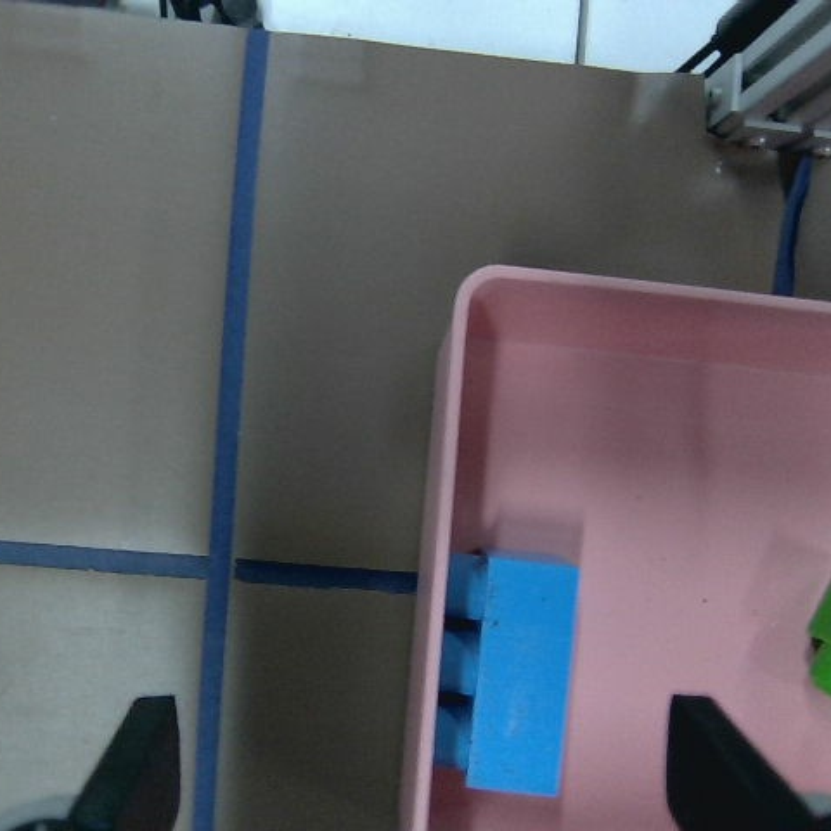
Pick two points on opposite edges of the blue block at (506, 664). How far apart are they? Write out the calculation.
True span ~ 9.6 cm
Opposite edges: (495, 789), (516, 555)
Span in pixels = sqrt((516 - 495)**2 + (789 - 555)**2) = 235 px
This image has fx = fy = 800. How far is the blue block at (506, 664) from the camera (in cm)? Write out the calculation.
Distance from the camera = focal length * true span / span in pixels = 800 * 9.6 / 235 = 32.7 cm
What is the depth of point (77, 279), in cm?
35.4
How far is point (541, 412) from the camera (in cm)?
36.1
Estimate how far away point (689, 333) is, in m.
0.318
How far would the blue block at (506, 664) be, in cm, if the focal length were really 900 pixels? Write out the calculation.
Distance from the camera = focal length * true span / span in pixels = 900 * 9.6 / 235 = 36.8 cm
